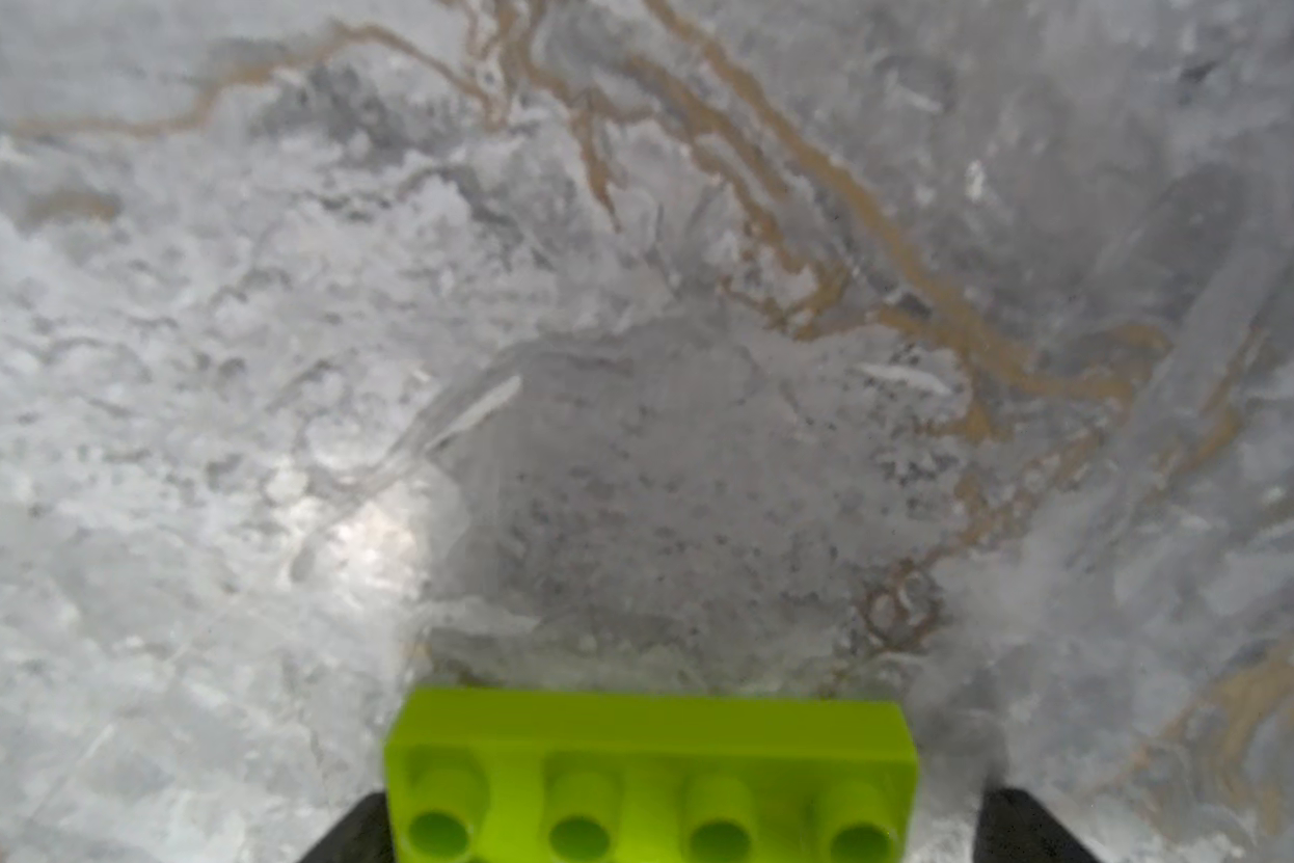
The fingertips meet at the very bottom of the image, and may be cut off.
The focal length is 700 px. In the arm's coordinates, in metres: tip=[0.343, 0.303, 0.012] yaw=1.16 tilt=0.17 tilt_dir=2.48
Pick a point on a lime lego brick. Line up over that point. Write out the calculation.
Lime lego brick: at (651, 832)
Going straight down, the gripper lands at: (705, 836)
Offset right in the picture ≈ -0.007 m
Offset up in the picture ≈ 0.009 m
Picture right, in the arm's axes = (cos(yaw), sin(yaw)) = (cos(1.16), sin(1.16)) = (0.399, 0.917)
Picture up, in the arm's axes = (-sin(yaw), cos(yaw)) = (-0.917, 0.399)
Move = offset right × picture right + offset up × picture up = -0.007 × (0.399, 0.917) + 0.009 × (-0.917, 0.399) = (-0.011, -0.003) m
New position = tip + move = (0.343, 0.303) + (-0.011, -0.003) = (0.332, 0.300) m
Distance to move = √((-0.011)² + (-0.003)²) = 0.011 m
Lined up to begin with (within 0.02 m)? 0.011 < 0.02, so yes
